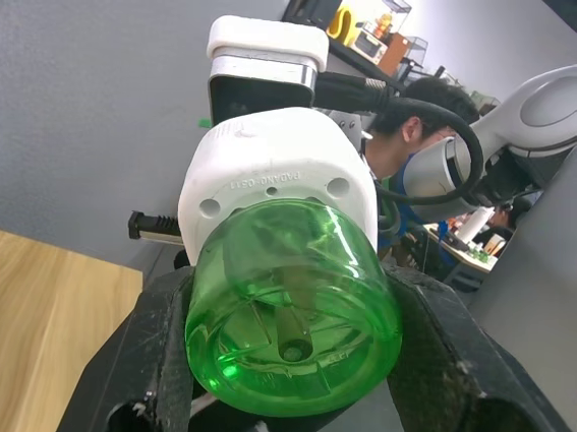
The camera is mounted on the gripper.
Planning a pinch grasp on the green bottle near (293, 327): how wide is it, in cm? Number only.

4.0

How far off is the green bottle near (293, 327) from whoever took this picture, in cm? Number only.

7.9

